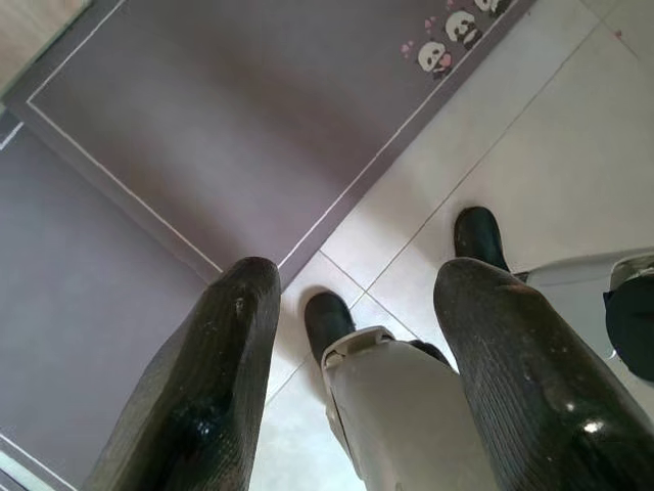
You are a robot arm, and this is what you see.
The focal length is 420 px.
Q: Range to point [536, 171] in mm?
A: 648 mm.
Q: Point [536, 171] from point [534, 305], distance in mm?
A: 660 mm.
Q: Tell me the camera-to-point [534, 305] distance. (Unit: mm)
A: 69 mm.
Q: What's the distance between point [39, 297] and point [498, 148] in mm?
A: 718 mm.
